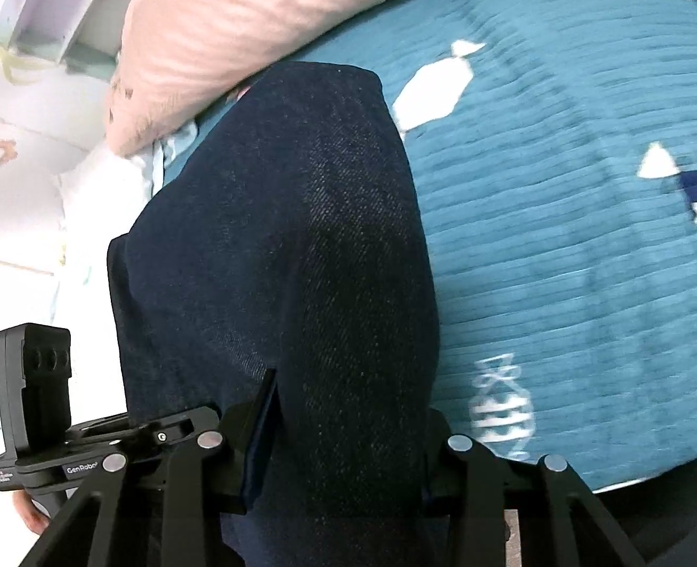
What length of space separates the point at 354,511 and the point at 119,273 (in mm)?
208

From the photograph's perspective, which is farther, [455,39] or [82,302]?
[82,302]

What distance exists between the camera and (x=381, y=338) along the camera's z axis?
83 mm

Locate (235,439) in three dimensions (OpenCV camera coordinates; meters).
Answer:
(-0.028, 0.039, 0.073)

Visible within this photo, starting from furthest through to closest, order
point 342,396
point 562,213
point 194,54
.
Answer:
point 194,54 > point 562,213 > point 342,396

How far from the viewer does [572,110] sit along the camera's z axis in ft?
0.714

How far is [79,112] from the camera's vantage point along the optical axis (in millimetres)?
663

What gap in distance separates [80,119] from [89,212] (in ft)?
1.643

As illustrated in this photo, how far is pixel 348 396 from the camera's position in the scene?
7.9 cm

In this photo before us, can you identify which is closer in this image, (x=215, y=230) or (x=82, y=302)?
(x=215, y=230)

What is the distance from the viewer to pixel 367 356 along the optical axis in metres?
0.081

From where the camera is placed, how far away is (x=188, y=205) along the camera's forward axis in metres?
0.152

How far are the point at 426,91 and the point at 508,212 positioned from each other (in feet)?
0.516

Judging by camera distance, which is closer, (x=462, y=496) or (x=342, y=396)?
(x=462, y=496)

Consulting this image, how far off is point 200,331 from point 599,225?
11.19 inches

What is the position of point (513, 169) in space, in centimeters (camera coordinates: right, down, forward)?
(14.0, -9.8, 24.3)

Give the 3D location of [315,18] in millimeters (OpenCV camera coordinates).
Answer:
(-39, -355, 335)

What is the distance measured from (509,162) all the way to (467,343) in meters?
0.156

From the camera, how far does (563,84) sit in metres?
0.222

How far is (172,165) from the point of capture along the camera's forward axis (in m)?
0.512

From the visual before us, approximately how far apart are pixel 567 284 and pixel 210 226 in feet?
0.787

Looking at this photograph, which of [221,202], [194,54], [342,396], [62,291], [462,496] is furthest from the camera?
[62,291]

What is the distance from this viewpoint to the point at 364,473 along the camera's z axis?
0.240 ft
